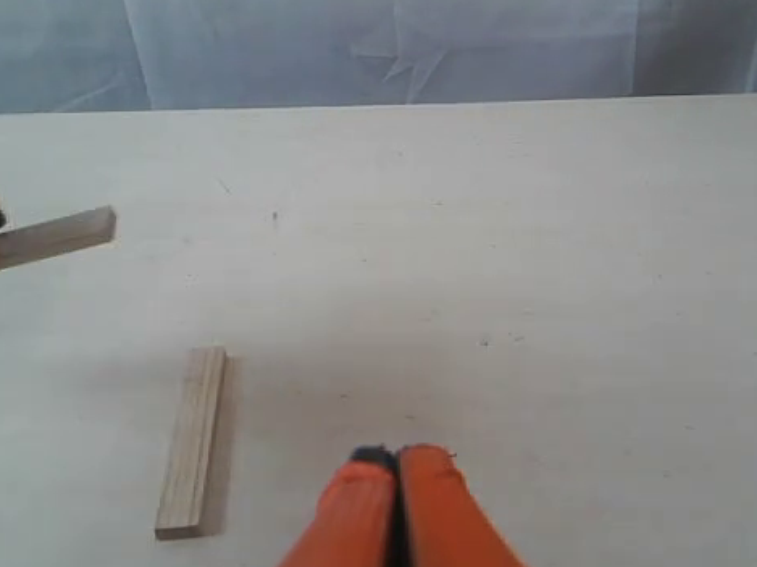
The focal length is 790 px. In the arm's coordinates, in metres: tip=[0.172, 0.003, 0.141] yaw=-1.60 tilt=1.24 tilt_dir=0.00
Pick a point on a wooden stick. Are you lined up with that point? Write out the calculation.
Wooden stick: at (181, 511)
Going straight down, the gripper lands: below the picture
Error right in the picture ≈ -0.096 m
Error up in the picture ≈ 0.121 m
Picture right, in the arm's axes = (cos(yaw), sin(yaw)) = (cos(-1.60), sin(-1.60)) = (-0.029, -1.000)
Picture up, in the arm's axes = (-sin(yaw), cos(yaw)) = (1.000, -0.029)
Move = error right × picture right + error up × picture up = -0.096 × (-0.029, -1.000) + 0.121 × (1.000, -0.029) = (0.124, 0.092) m
Goal = tip + move = (0.172, 0.003) + (0.124, 0.092) = (0.296, 0.095) m
Length of the move = √(0.124² + 0.092²) = 0.154 m
Lined up (within 0.02 m)? 0.154 ≥ 0.02, so no
